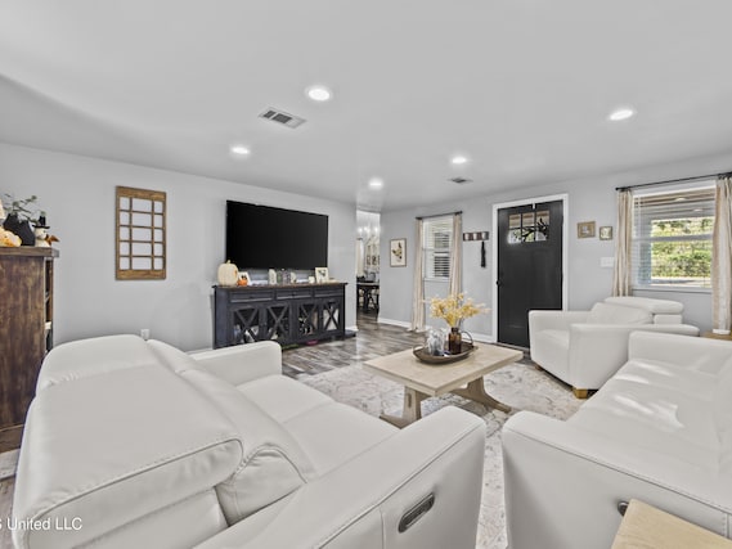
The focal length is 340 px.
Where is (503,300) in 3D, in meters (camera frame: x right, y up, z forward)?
(2.05, -0.38, 4.91)

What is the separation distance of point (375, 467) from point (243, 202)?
178 inches

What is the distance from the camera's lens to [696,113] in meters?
2.38

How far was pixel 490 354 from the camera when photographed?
2590mm

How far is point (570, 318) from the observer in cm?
367

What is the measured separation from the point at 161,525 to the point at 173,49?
2153mm

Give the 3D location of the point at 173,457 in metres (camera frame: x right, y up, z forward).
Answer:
(-0.34, -0.32, 0.61)

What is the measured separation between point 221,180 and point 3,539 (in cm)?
390

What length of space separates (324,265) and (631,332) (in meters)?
4.13

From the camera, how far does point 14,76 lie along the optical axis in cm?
214

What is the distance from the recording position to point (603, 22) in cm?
153

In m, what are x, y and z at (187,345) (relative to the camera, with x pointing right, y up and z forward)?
(-2.25, -0.89, 4.38)

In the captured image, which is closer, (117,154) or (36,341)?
(36,341)

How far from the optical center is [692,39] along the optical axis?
161 centimetres

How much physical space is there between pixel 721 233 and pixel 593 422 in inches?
122

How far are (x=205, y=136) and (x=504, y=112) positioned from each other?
2513 mm

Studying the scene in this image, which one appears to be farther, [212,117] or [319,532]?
[212,117]

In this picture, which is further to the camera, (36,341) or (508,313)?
(508,313)

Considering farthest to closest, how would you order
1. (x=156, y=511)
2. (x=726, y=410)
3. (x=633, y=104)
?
(x=633, y=104) > (x=726, y=410) > (x=156, y=511)

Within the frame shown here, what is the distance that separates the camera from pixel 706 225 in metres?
3.34

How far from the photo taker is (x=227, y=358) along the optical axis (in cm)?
194

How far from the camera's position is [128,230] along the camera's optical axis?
3.97 metres

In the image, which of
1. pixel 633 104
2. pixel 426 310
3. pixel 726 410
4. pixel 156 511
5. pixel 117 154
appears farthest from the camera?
pixel 426 310
